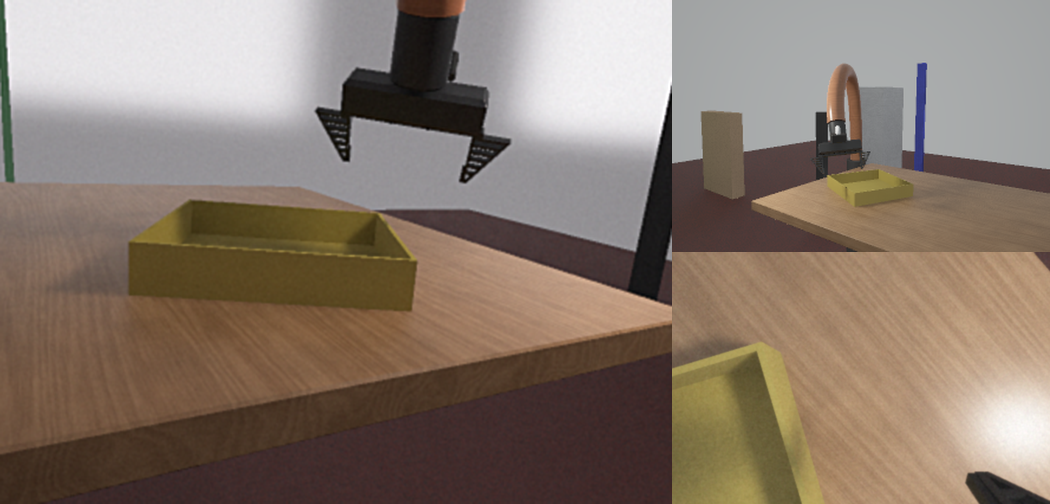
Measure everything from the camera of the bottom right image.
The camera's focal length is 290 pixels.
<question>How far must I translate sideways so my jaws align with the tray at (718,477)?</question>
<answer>It comes to 5.9cm left.</answer>
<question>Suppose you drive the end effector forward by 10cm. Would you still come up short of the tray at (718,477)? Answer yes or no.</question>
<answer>no</answer>
